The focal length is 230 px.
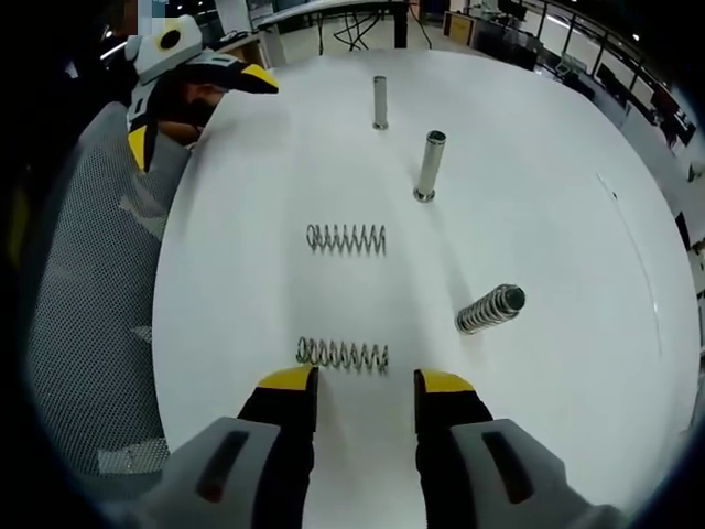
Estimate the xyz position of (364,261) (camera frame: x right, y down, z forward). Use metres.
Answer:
(0.002, -0.005, 0.153)

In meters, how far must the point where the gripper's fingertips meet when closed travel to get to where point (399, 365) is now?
0.019

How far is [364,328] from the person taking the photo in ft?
0.447

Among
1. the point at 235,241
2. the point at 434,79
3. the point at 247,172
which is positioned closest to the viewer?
the point at 235,241

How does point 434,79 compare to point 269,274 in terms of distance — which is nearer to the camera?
point 269,274

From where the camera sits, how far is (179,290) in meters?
0.154

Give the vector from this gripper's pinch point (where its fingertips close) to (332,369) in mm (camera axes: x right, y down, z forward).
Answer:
(-21, -3, 2)

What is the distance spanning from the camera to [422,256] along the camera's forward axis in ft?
0.497

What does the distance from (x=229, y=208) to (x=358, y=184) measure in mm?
116

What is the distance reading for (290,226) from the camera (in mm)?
167

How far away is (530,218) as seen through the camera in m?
0.159

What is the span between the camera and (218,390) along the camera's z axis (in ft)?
0.404

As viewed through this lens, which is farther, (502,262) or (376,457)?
(502,262)

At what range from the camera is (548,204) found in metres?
0.165

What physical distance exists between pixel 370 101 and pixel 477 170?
0.520ft

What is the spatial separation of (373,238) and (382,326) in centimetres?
6.0

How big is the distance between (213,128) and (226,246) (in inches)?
9.57

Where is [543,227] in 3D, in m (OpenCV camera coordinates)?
(0.159, -0.037, 0.155)

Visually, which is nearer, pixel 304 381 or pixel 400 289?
pixel 304 381

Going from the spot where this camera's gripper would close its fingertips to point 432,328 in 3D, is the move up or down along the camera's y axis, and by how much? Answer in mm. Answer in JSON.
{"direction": "up", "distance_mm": 26}

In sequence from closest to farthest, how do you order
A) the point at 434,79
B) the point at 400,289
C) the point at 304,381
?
the point at 304,381 < the point at 400,289 < the point at 434,79

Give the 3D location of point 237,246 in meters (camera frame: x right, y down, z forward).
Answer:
(-0.097, -0.018, 0.165)

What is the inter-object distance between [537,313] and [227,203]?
270mm

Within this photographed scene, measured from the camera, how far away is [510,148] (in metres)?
0.195

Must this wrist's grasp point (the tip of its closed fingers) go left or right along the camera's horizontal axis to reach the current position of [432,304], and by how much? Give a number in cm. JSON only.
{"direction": "right", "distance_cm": 4.0}

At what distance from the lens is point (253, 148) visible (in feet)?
0.698

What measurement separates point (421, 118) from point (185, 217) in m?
0.273
